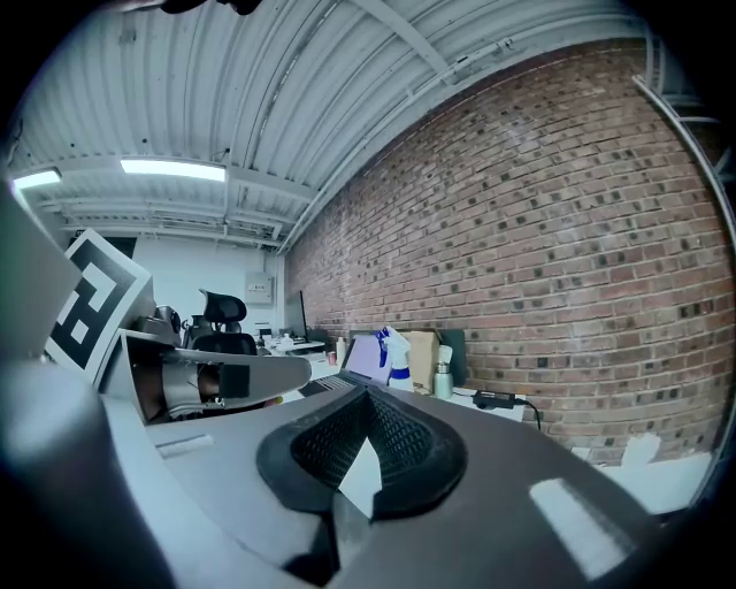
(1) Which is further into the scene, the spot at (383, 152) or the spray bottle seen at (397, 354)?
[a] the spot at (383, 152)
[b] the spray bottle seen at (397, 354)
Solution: [a]
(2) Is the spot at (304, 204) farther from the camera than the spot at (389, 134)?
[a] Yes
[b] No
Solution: [a]
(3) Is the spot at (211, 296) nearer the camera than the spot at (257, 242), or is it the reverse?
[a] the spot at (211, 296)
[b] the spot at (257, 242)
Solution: [a]
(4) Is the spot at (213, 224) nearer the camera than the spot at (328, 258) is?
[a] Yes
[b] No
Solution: [b]
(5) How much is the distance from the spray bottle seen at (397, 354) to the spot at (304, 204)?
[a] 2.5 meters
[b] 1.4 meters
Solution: [a]
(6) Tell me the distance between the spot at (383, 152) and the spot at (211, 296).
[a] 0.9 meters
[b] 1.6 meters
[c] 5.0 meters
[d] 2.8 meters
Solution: [b]
